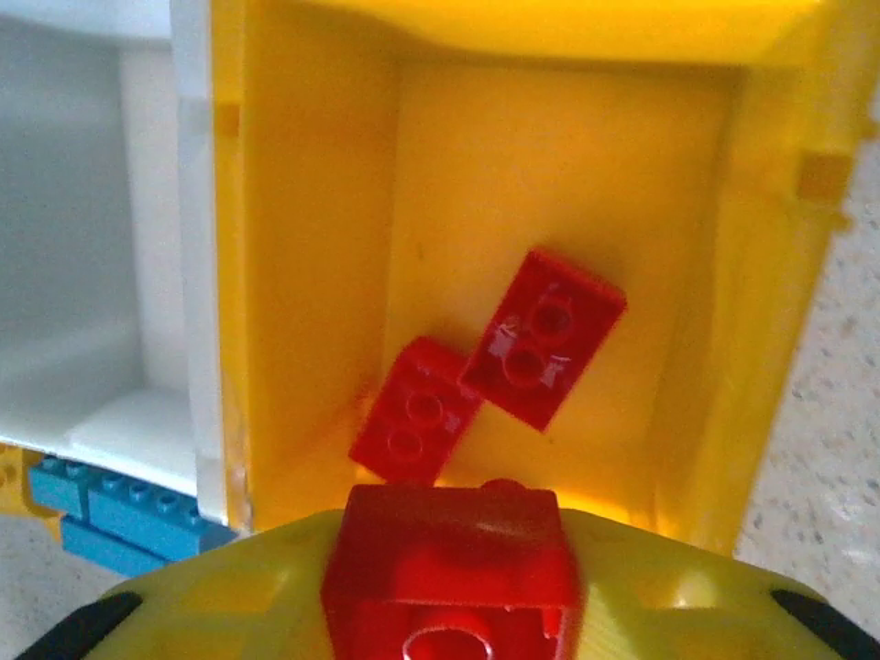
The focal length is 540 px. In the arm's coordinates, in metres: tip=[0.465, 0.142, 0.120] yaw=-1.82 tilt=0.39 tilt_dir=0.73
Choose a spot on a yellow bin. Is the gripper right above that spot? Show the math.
Yellow bin: pixel (296, 275)
Spot straight below the gripper: (450, 535)
Offset right in the picture ≈ -0.055 m
Offset up in the picture ≈ 0.038 m
Picture right, in the arm's axes = (cos(yaw), sin(yaw)) = (cos(-1.82), sin(-1.82)) = (-0.247, -0.969)
Picture up, in the arm's axes = (-sin(yaw), cos(yaw)) = (0.969, -0.247)
Move = offset right · picture right + offset up · picture up = -0.055 · (-0.247, -0.969) + 0.038 · (0.969, -0.247) = (0.050, 0.044) m
New position = tip + move = (0.465, 0.142) + (0.050, 0.044) = (0.515, 0.186) m
Distance to move = √(0.050² + 0.044²) = 0.067 m
Lined up (within 0.02 m)? 0.067 ≥ 0.02, so no
